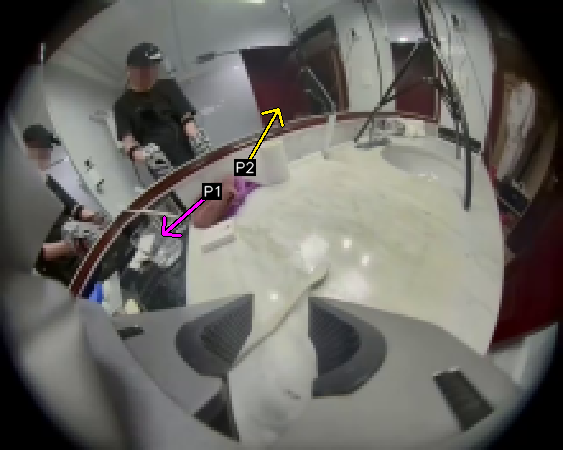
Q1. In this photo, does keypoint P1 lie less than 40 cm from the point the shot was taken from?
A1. yes

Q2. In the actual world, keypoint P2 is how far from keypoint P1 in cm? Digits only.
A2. 186.3

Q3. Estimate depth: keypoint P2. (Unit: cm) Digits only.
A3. 131.2

